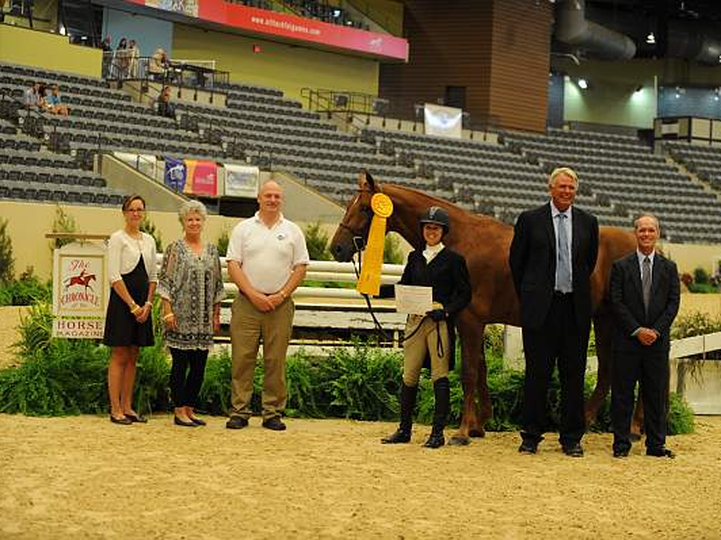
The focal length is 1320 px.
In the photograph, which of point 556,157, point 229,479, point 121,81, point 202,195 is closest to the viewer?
point 229,479

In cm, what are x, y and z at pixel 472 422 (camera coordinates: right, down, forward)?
(82, 112, 959)

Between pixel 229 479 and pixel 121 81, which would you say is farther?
pixel 121 81

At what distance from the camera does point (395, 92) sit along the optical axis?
47425 mm

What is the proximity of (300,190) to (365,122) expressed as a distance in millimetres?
9967

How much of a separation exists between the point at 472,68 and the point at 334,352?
35.5m

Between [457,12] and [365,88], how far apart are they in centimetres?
418

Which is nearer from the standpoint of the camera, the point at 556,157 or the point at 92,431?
the point at 92,431

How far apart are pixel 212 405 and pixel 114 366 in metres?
1.12

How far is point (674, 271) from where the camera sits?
30.8 ft

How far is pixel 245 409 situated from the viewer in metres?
9.72

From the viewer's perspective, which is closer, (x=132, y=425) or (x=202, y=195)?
(x=132, y=425)

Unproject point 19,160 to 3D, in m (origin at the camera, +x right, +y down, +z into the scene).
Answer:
(-6.65, -2.14, 25.75)

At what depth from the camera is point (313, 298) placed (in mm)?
12429

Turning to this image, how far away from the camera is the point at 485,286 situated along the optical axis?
31.5 feet

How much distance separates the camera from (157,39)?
126ft

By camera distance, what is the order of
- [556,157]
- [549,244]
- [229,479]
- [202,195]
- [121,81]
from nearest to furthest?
[229,479] < [549,244] < [202,195] < [121,81] < [556,157]

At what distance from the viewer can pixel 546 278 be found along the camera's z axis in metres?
8.99

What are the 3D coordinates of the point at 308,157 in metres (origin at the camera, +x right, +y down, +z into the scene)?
(-1.38, -2.97, 34.74)

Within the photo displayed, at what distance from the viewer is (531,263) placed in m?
9.06

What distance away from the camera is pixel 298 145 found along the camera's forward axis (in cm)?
3574

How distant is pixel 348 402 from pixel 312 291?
3.77ft

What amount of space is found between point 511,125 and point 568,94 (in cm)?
1104
